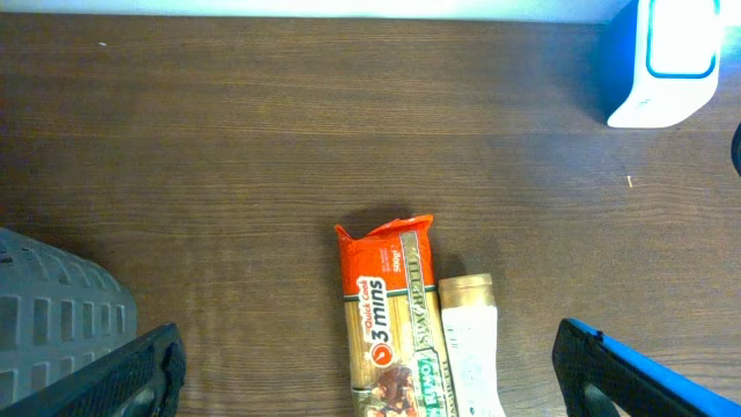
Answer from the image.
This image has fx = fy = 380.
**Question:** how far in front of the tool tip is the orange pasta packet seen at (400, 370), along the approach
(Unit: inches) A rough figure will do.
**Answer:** 6 in.

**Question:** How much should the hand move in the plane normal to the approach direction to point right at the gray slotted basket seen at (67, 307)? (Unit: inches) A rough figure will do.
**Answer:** 7 in to the left, then 3 in down.

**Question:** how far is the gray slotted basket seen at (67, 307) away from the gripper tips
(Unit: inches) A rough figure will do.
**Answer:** 9 in.

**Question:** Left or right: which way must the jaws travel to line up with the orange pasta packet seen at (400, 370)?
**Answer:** Right.

